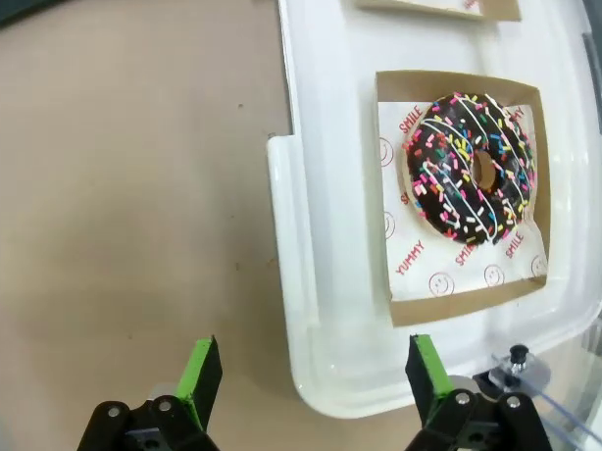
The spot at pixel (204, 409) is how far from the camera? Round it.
It's about 11 centimeters away.

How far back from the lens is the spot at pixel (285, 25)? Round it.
Depth: 18 centimeters.

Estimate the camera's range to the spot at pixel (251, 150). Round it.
Depth: 20 centimeters.

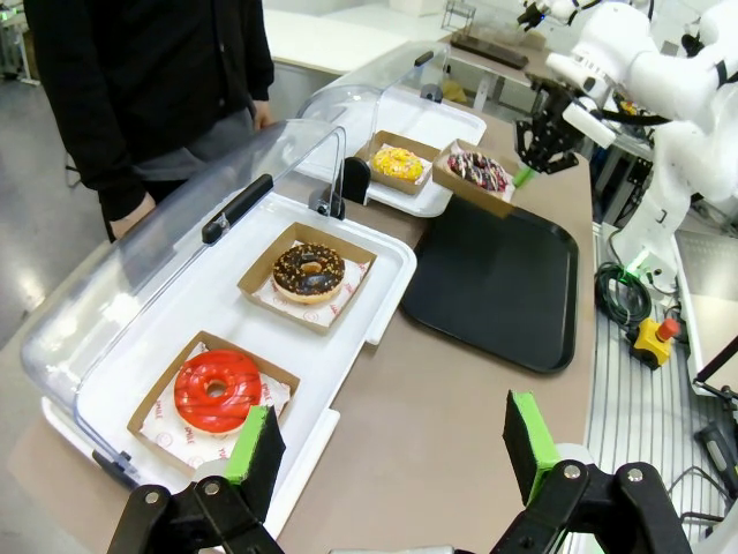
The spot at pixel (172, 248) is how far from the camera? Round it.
It's about 31 centimeters away.

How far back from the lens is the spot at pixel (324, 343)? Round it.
Depth: 50 centimeters.

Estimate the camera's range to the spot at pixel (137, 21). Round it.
Depth: 44 centimeters.

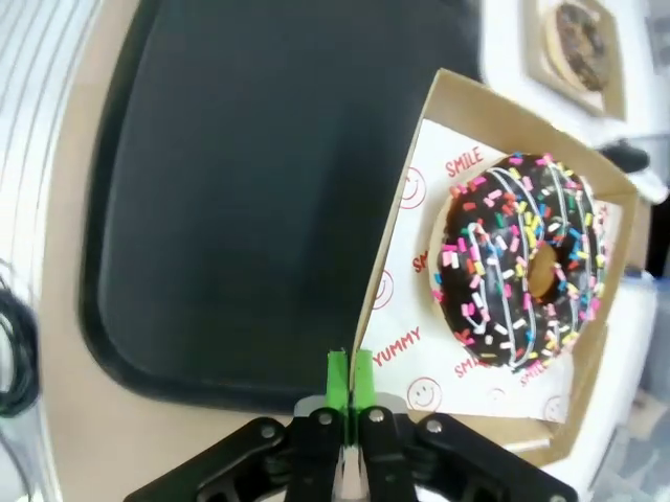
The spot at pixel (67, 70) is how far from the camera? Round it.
It's about 32 centimeters away.

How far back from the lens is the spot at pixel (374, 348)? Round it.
Depth: 16 centimeters.

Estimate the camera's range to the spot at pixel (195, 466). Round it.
Depth: 8 centimeters.

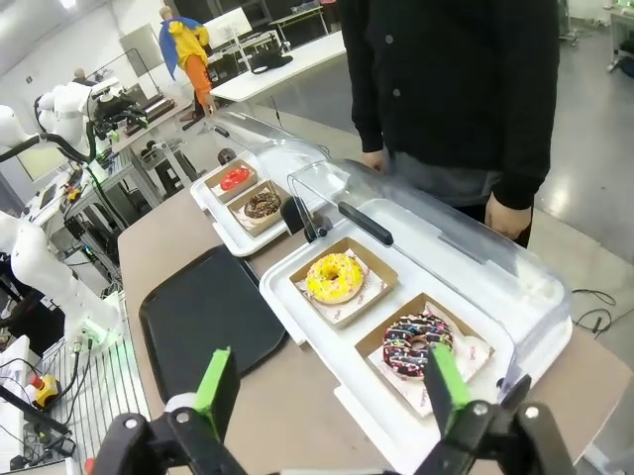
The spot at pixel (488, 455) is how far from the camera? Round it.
It's about 9 centimeters away.

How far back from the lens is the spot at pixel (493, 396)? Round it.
Depth: 38 centimeters.

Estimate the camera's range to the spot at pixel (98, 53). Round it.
Depth: 411 centimeters.

